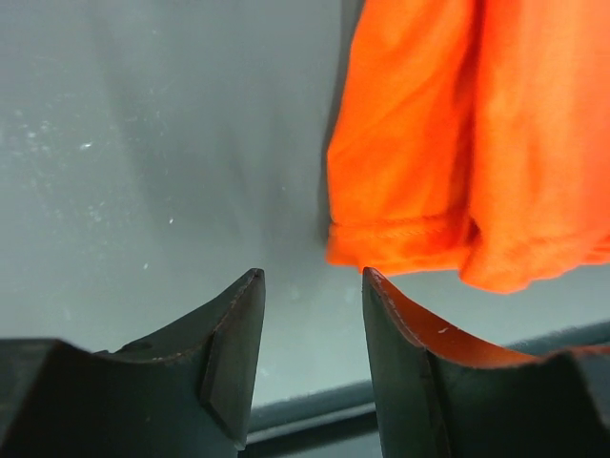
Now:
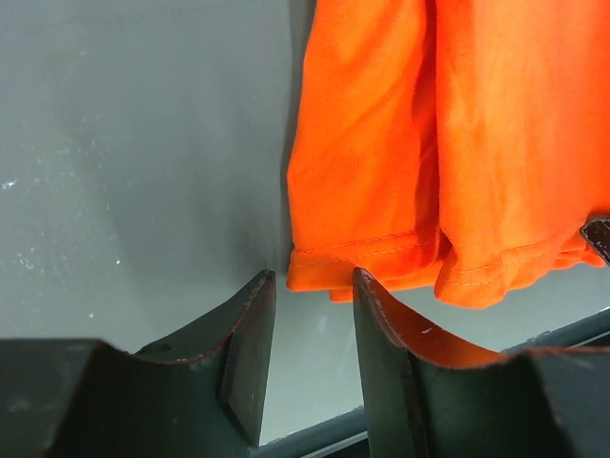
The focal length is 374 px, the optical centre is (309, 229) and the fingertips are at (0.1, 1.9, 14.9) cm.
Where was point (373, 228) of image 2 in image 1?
[405, 209]
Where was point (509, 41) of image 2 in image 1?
[559, 32]
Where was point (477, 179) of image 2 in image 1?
[510, 169]
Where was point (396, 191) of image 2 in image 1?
[430, 174]
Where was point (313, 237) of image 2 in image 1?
[349, 213]
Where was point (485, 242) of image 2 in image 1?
[513, 230]
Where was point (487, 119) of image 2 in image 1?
[528, 110]
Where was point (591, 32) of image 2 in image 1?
out of view
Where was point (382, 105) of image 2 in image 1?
[423, 91]
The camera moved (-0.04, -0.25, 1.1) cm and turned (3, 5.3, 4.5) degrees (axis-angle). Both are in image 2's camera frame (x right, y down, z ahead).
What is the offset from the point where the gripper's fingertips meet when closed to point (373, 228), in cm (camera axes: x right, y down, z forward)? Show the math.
Match in image 1: (405, 209)
Lens distortion: small
Without the rotation = (405, 209) rotated by (-3, -5.3, -4.5) degrees = (368, 223)
Shift in x = 368 - 373 = -5 px, too small to triangulate
Estimated depth ≈ 14.8 cm
Right of the camera = (x - centre x) * depth / focal length = (373 - 309) * 14.8 / 374 = 2.5 cm
Down from the camera = (y - centre y) * depth / focal length = (228 - 229) * 14.8 / 374 = 0.0 cm
Offset = (right, down, depth) - fingertips = (2.5, 0.0, 14.8) - (0.1, 1.9, 14.9) = (2.4, -1.9, -0.1) cm
Is that point where the fingertips would close? maybe
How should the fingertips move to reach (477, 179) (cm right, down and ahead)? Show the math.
Match in image 1: (510, 169)
Lens distortion: small
Without the rotation = (510, 169) rotated by (-3, -5.3, -4.5) degrees = (462, 178)
Shift in x = 462 - 477 = -15 px
Pixels from centre = 462 - 309 = 153 px
Depth = (focal length * move right - pixels from centre * move ahead) / shift = (374 * (-0.04) - 153 * 1.1) / (-15) = (-14.96 - 168.3) / (-15) = -183.26 / (-15) = 12.2 cm
Right of the camera = (x - centre x) * depth / focal length = (477 - 309) * 12.2 / 374 = 5.5 cm
Down from the camera = (y - centre y) * depth / focal length = (179 - 229) * 12.2 / 374 = -1.6 cm
Offset = (right, down, depth) - fingertips = (5.5, -1.6, 12.2) - (0.1, 1.9, 14.9) = (5.4, -3.5, -2.7) cm
Is that point where the fingertips would close? no
